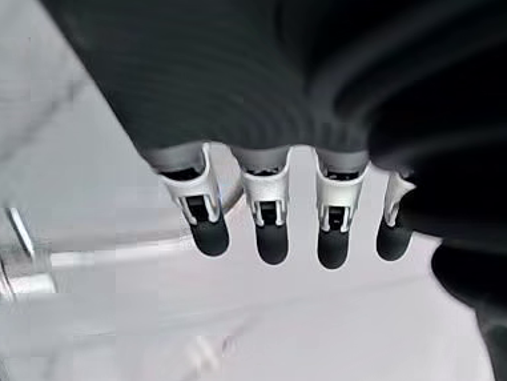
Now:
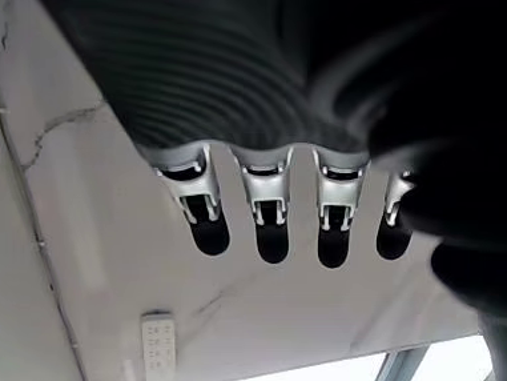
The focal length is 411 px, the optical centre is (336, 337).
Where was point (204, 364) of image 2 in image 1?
out of view
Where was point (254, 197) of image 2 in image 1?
on the gripper
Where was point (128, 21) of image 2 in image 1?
on the gripper
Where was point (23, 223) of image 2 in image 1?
out of view
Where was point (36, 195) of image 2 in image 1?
out of view
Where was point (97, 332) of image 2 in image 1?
out of view
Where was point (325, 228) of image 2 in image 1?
on the gripper
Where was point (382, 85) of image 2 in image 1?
on the gripper
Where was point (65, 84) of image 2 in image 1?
out of view
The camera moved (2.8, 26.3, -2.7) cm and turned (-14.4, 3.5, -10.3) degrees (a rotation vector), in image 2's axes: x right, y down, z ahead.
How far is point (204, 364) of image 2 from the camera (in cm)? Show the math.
Match in image 1: out of view, so can't triangulate
Depth ≈ 107.0 cm
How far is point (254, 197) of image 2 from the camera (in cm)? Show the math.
Match in image 1: it moves with the camera, so can't triangulate
Depth ≈ 15.2 cm
